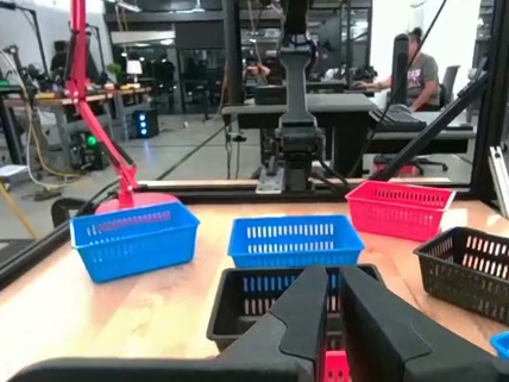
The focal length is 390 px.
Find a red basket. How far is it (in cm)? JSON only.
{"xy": [397, 210], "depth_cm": 57.4}
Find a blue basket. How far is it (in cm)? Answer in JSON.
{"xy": [130, 242], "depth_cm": 47.1}
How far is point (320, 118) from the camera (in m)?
1.11
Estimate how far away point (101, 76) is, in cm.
415.3
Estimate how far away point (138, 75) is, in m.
4.39
